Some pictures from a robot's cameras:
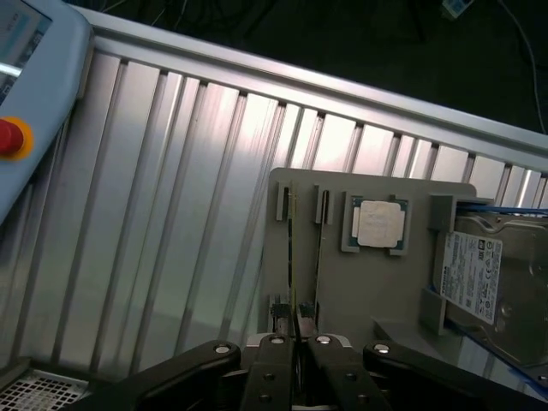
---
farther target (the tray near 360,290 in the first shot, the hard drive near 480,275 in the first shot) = the tray
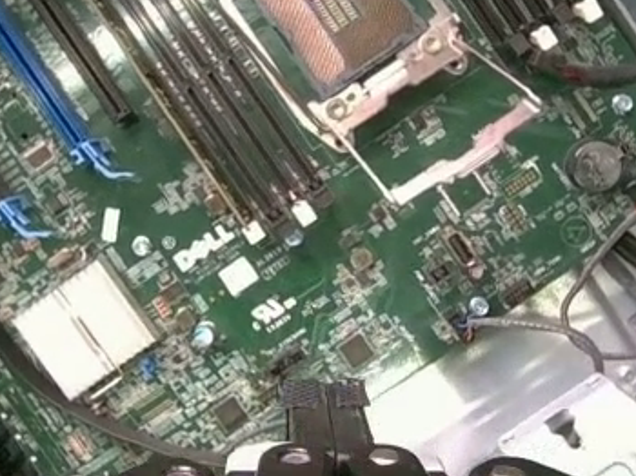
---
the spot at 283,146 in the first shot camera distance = 33 centimeters
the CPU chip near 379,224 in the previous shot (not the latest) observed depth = 32 centimeters
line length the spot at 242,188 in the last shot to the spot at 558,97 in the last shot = 13 centimeters
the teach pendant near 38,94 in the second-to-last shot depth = 29 centimeters
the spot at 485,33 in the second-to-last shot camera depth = 119 centimeters
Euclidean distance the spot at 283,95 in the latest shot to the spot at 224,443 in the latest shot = 15 centimeters
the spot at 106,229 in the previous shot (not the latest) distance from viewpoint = 33 centimeters
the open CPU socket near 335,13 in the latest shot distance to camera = 28 centimeters
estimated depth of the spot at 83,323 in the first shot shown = 33 centimeters
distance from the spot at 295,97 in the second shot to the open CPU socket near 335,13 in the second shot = 4 centimeters
